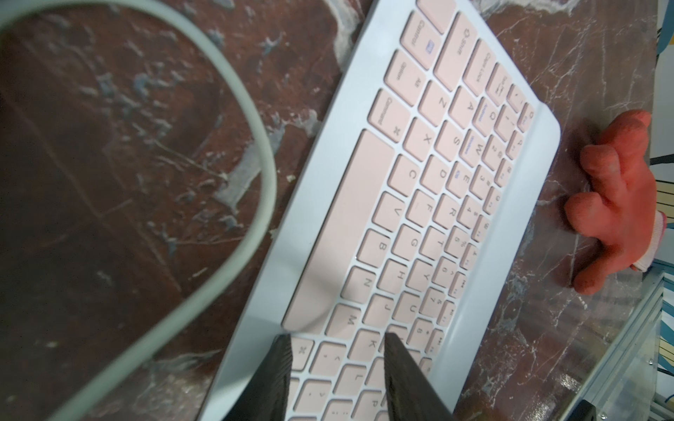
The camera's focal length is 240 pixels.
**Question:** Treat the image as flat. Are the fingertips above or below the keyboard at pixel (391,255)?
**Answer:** Below

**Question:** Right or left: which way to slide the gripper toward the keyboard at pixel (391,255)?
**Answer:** Right

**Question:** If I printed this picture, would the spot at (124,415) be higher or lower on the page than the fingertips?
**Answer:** Lower

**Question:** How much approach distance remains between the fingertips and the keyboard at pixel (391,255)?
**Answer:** Around 28 mm

